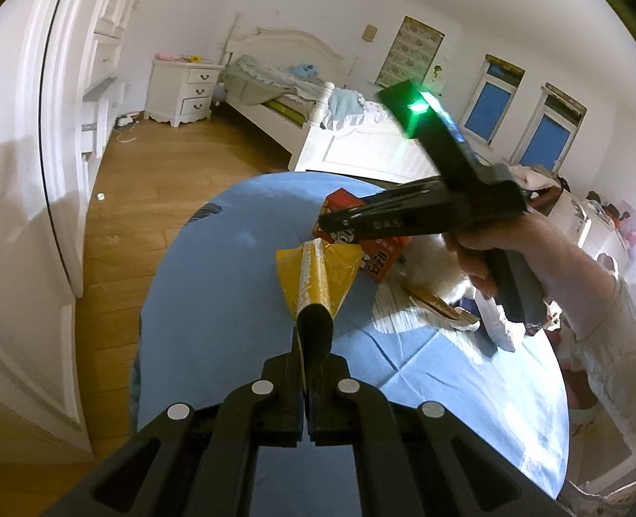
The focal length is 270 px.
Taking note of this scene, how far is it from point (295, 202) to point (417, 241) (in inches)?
6.14

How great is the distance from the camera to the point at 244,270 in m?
0.217

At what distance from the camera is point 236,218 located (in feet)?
0.850

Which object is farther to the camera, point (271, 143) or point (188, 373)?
point (271, 143)

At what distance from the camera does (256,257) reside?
234mm

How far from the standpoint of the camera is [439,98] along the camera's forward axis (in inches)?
130.46

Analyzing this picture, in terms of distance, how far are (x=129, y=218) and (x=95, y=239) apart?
0.205m

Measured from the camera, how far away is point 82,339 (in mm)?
544

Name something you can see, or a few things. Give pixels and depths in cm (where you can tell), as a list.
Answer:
- silver packet (496,326): 25.5 cm
- yellow wrapper (320,274)
- white bed (355,143): 166.6 cm
- round blue table (224,282): 19.9 cm

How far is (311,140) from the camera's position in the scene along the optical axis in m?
1.464

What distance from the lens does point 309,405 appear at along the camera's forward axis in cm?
7.6

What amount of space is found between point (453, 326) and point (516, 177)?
2865 mm

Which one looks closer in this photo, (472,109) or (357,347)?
(357,347)

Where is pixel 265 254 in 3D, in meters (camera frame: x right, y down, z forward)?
(-0.047, -0.004, 0.241)

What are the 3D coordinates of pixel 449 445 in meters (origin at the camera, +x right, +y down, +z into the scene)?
(0.035, 0.047, 0.051)

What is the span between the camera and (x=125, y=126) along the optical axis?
1.693 m

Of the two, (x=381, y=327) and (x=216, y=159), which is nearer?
(x=381, y=327)

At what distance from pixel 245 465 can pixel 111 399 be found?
2.476 feet
